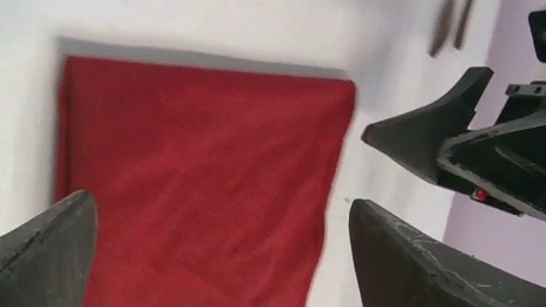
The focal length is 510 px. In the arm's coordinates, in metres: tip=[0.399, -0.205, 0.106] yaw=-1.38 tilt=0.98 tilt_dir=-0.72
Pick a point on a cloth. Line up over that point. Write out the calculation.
Cloth: at (198, 148)
Where the gripper would land: (41, 141)
Gap right in the image ≈ 0.090 m
Gap up in the image ≈ -0.026 m
Image right, in the arm's axes = (cos(yaw), sin(yaw)) = (cos(-1.38), sin(-1.38)) = (0.190, -0.982)
Image up, in the arm's axes = (-sin(yaw), cos(yaw)) = (0.982, 0.190)
Move = gap right * image right + gap up * image up = 0.090 * (0.190, -0.982) + (-0.026) * (0.982, 0.190) = (-0.008, -0.093) m
Target = tip + move = (0.399, -0.205) + (-0.008, -0.093) = (0.391, -0.298) m
Length of the move = sqrt((-0.008)^2 + (-0.093)^2) = 0.093 m
Lined up already (within 0.02 m)? 0.093 >= 0.02, so no
